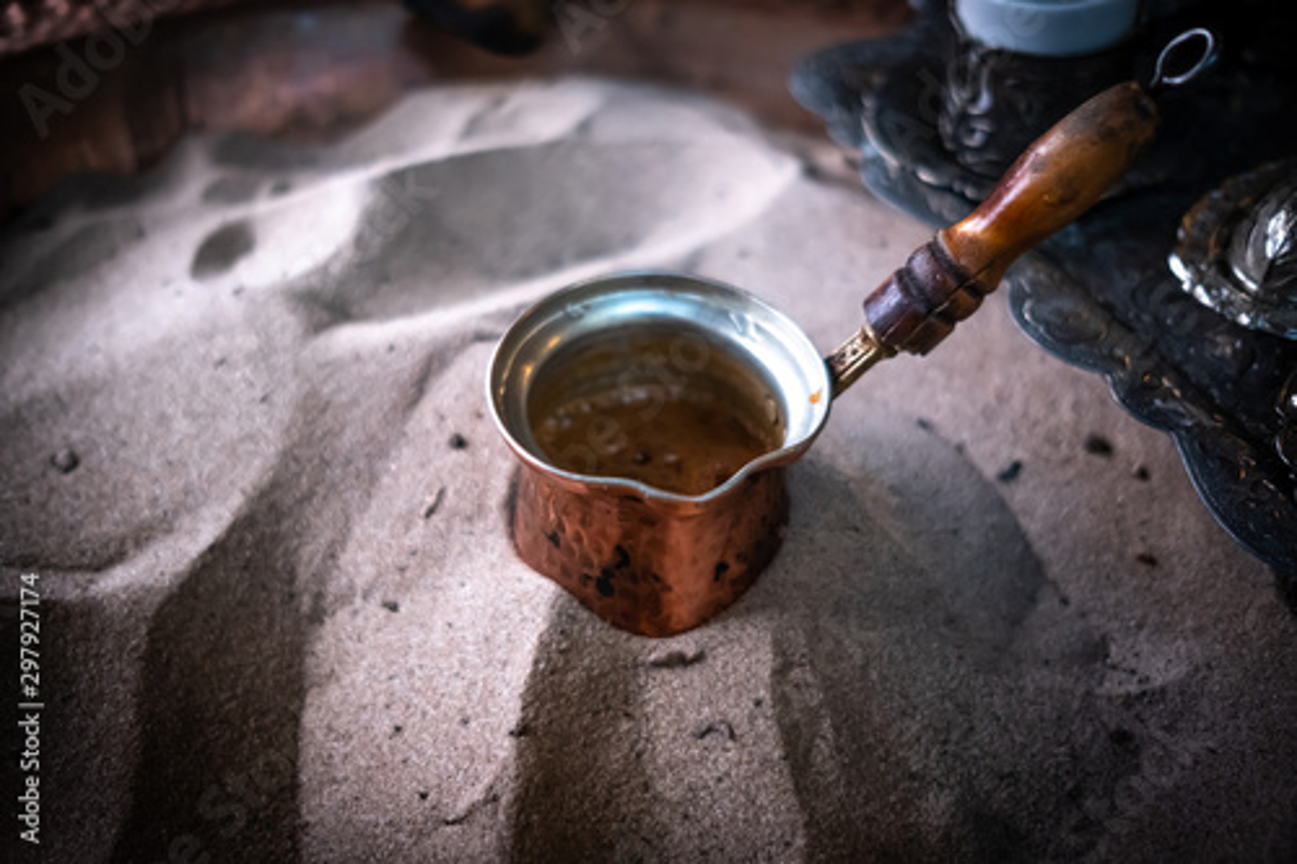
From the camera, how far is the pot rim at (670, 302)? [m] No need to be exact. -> 0.30 m.
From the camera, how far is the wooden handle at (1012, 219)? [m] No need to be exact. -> 0.26 m.
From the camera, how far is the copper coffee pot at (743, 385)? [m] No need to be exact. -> 0.31 m.
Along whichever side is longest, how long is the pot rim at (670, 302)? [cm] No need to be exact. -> 8 cm.
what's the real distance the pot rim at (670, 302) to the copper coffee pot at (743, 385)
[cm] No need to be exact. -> 3 cm.
